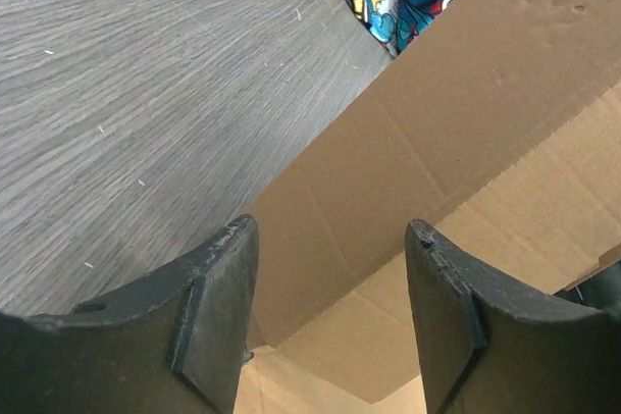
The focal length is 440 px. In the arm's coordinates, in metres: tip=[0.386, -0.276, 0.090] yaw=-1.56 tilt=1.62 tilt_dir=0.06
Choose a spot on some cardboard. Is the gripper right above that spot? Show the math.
Cardboard: at (546, 127)
Going straight down, the gripper lands at: (194, 294)
Gap right in the picture ~ 0.010 m
Gap up in the picture ~ 0.005 m
Picture right, in the arm's axes = (cos(yaw), sin(yaw)) = (cos(-1.56), sin(-1.56)) = (0.011, -1.000)
Picture up, in the arm's axes = (-sin(yaw), cos(yaw)) = (1.000, 0.011)
Move = gap right * picture right + gap up * picture up = 0.010 * (0.011, -1.000) + 0.005 * (1.000, 0.011) = (0.005, -0.010) m
Goal = tip + move = (0.386, -0.276) + (0.005, -0.010) = (0.391, -0.286) m
Distance to move = sqrt(0.005**2 + (-0.010)**2) = 0.011 m
Lined up (within 0.02 m)? 0.011 < 0.02, so yes
